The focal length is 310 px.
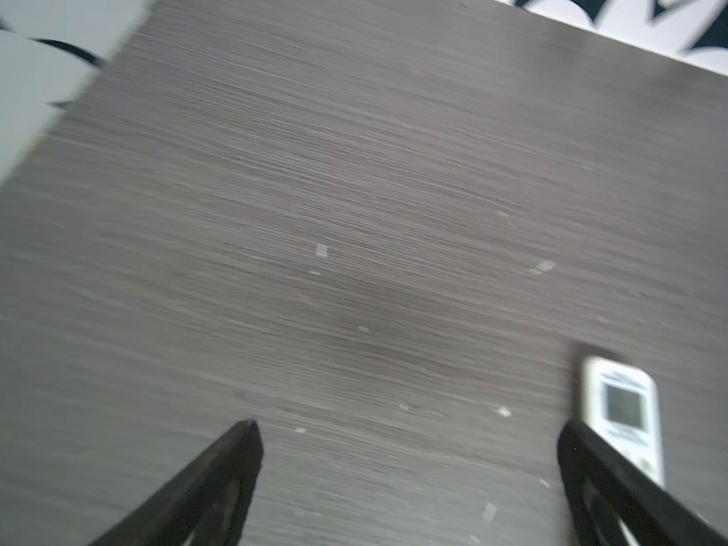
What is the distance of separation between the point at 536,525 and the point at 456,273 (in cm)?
16.7

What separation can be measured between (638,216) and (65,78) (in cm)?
59.5

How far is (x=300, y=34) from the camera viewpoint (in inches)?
13.38

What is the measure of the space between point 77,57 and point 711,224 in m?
0.68

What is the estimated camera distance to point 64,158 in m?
0.28

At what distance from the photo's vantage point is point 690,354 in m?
0.23

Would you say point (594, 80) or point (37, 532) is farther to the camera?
point (594, 80)

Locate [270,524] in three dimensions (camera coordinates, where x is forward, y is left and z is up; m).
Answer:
(0.200, 0.054, -0.140)

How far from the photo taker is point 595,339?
231 mm

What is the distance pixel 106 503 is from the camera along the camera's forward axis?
206mm

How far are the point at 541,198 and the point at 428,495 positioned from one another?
0.25m

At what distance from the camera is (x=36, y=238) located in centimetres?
26.1

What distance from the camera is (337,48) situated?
1.097 feet

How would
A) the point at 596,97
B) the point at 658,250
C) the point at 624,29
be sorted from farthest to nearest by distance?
1. the point at 624,29
2. the point at 596,97
3. the point at 658,250

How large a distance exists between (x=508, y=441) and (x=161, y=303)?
261 mm

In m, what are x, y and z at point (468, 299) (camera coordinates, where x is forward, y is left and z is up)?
(0.242, -0.085, -0.020)

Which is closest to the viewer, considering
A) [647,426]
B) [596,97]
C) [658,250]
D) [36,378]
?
[647,426]

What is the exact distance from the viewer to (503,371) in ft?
0.74

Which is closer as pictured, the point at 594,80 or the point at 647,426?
the point at 647,426

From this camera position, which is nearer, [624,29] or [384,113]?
[384,113]

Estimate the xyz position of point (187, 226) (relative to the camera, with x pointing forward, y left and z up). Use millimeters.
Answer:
(264, 135, 35)

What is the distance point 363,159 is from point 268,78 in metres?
0.13

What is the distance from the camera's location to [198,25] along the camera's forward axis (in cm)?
33.9
